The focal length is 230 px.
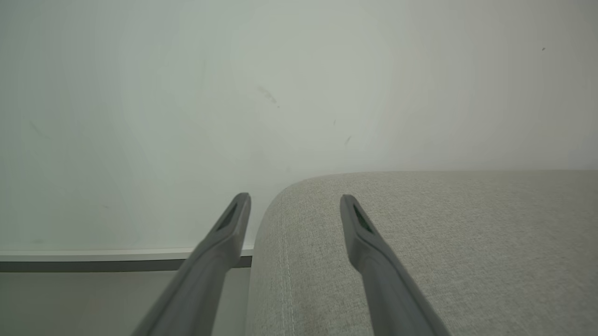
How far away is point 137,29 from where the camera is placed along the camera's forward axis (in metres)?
0.336

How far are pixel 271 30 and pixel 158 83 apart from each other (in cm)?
20.6

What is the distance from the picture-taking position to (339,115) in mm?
437

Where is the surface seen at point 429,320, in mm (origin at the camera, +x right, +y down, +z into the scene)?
(33, 34, 56)

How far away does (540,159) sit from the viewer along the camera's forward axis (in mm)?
535

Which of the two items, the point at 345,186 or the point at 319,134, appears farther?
the point at 319,134

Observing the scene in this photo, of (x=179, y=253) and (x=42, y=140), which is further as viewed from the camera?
(x=179, y=253)

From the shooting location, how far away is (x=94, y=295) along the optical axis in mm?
491

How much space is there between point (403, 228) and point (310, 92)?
298 mm

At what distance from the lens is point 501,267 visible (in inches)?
6.59

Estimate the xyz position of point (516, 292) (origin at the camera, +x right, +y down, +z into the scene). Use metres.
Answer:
(0.151, 0.073, 0.149)

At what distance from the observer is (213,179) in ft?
1.548

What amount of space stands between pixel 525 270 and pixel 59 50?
634mm

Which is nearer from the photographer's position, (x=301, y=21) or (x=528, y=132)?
(x=301, y=21)

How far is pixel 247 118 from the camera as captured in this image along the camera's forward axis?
420 millimetres

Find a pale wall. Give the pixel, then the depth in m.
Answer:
(187,93), 0.388 m

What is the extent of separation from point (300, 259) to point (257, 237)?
0.119m

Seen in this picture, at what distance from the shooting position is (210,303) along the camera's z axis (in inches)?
2.73
